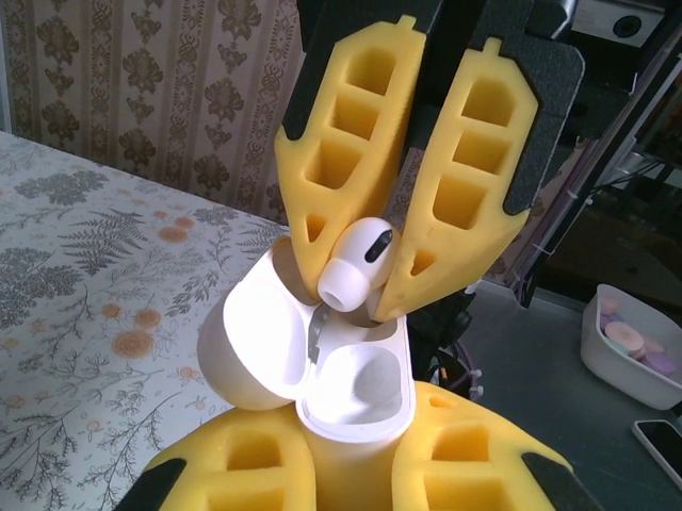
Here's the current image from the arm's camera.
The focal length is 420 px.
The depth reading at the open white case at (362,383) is 8.2 cm.
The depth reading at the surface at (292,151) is 9.6 cm.
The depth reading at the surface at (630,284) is 109.2 cm.
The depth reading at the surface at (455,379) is 55.3 cm.
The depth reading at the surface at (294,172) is 9.5 cm.
